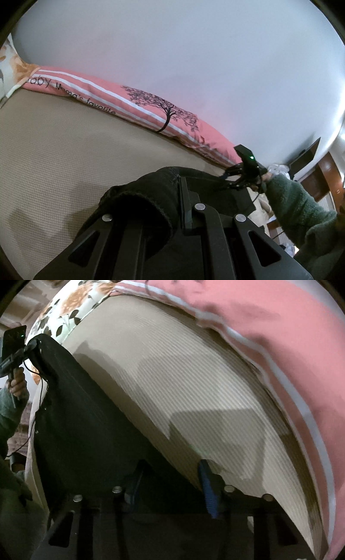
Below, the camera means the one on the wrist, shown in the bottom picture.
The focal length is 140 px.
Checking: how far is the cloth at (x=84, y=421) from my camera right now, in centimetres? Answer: Approximately 15.6 centimetres
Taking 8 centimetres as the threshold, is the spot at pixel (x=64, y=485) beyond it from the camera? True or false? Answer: True
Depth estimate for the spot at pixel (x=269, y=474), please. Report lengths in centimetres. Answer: Approximately 10.1 centimetres
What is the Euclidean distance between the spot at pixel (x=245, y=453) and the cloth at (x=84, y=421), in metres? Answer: Approximately 0.193 metres
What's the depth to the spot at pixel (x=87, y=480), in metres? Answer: Approximately 0.145 metres
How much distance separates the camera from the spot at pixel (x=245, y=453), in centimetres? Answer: Approximately 11.4 centimetres
